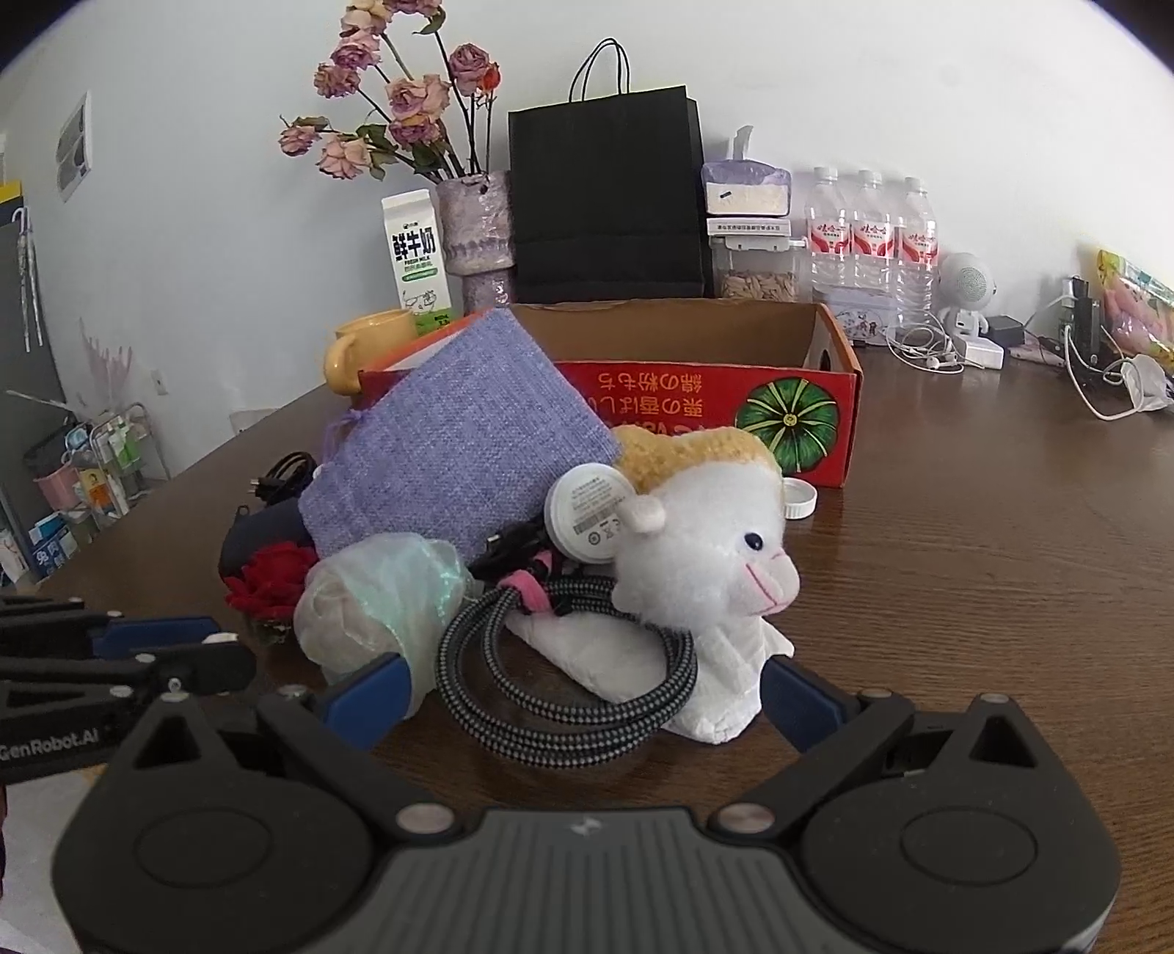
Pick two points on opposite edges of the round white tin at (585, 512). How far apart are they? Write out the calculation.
True size ≈ 4.1 cm
Edges: (570, 559), (601, 464)
Size in pixels = √((601 - 570)² + (559 - 464)²) = 100 px
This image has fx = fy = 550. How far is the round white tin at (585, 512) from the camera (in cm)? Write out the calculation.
Depth = focal length · true size / size in pixels = 550 · 4.1 / 100 = 22.6 cm
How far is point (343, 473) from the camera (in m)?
0.243
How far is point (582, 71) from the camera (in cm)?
58.0
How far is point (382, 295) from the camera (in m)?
0.896
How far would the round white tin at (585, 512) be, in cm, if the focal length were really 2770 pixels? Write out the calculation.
Depth = focal length · true size / size in pixels = 2770 · 4.1 / 100 = 113.6 cm
